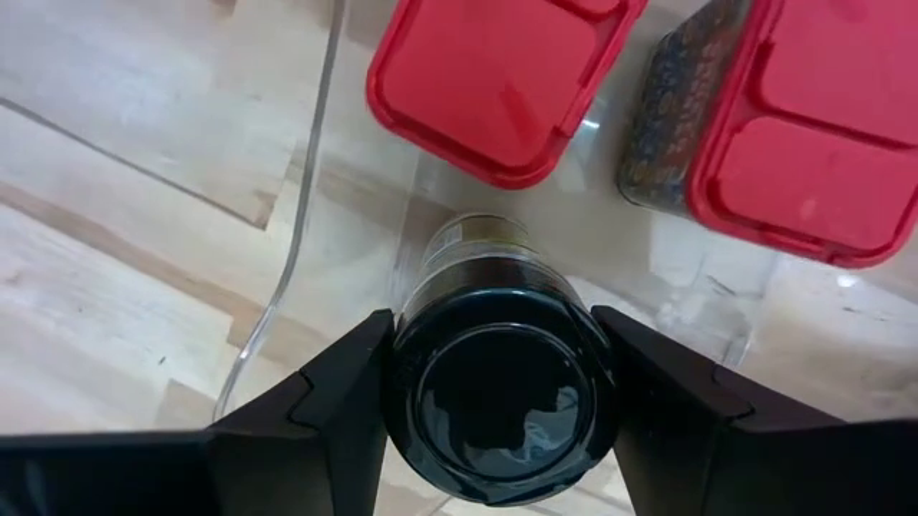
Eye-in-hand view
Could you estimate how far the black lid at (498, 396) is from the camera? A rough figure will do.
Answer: Roughly 0.08 m.
